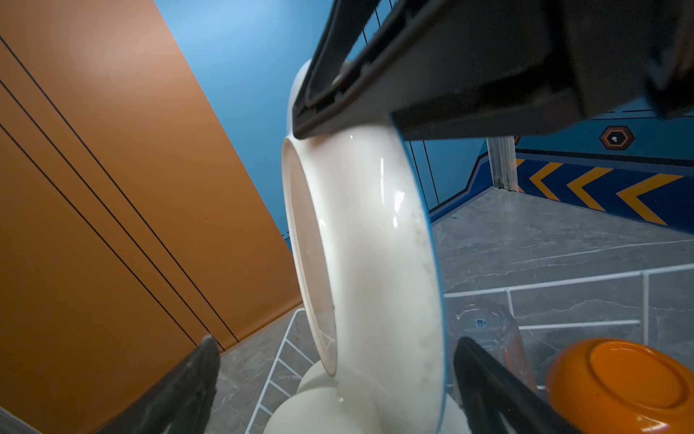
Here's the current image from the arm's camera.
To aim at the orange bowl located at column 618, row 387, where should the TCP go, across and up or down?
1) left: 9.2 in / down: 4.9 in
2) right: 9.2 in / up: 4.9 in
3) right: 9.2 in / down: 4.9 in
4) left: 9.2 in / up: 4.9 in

3

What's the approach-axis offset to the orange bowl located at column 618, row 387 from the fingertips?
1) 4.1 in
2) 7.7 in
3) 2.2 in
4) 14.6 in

3

